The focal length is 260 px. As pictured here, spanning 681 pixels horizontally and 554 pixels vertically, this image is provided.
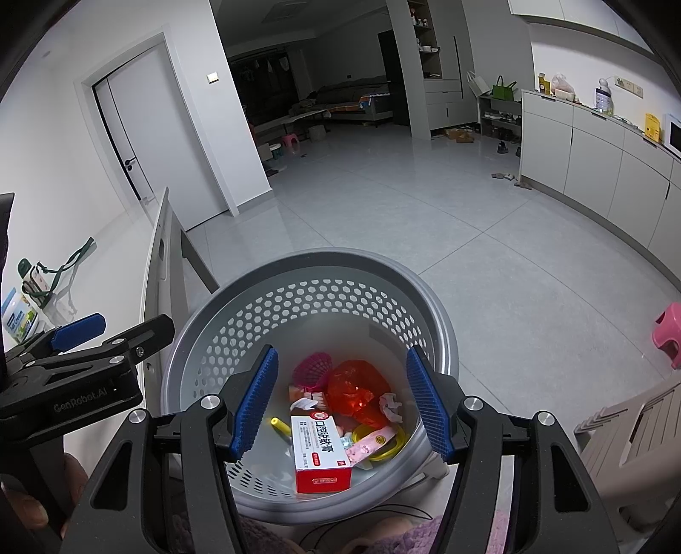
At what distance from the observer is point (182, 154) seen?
1855 mm

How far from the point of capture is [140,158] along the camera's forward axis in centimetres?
166.1

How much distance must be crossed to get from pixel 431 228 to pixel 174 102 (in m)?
2.40

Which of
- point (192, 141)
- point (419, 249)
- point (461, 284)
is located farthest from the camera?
point (192, 141)

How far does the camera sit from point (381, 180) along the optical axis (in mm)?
2095

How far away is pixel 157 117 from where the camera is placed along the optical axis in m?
1.51

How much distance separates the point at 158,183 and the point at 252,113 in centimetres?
441.5

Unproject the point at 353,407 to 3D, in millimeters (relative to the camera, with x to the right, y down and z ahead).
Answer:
(17, 157, 331)

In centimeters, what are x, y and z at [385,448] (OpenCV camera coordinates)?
(6.0, 21.8, 31.2)

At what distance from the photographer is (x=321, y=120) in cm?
421.1

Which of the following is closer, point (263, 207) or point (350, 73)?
point (263, 207)

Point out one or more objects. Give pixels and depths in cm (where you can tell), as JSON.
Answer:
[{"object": "crumpled red wrapper", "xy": [356, 388], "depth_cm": 33.6}, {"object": "grey perforated basket", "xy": [307, 264], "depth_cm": 29.5}, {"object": "pink paper cup", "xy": [313, 369], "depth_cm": 37.4}, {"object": "beige chair", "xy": [630, 431]}, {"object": "red-and-white box", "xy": [321, 452], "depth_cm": 22.0}, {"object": "yellow tube", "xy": [279, 425], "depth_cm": 34.8}]

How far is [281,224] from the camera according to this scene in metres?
1.88

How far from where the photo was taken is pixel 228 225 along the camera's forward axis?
2108 mm

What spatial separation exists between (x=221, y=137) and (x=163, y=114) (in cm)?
68.5

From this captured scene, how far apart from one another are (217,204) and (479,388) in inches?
102.44

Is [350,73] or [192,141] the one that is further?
[350,73]

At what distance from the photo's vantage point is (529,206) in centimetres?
146.3
